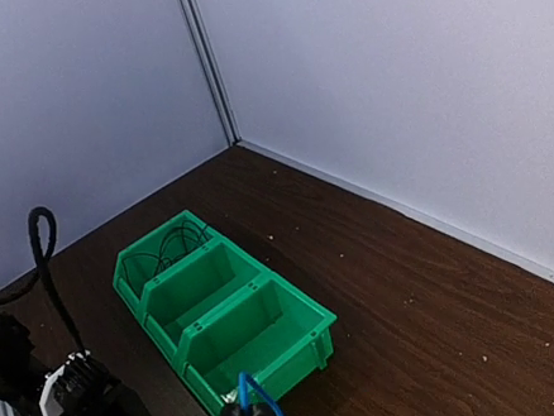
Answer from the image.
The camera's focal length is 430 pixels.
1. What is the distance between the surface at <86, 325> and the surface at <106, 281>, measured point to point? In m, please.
~0.109 metres
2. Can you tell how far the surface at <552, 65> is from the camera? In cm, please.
~40.5 centimetres
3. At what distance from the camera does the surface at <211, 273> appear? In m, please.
~0.648 metres
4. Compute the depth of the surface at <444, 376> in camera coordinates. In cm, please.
~46.4 centimetres
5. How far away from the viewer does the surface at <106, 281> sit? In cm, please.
~75.0 centimetres
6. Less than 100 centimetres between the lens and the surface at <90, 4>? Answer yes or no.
yes
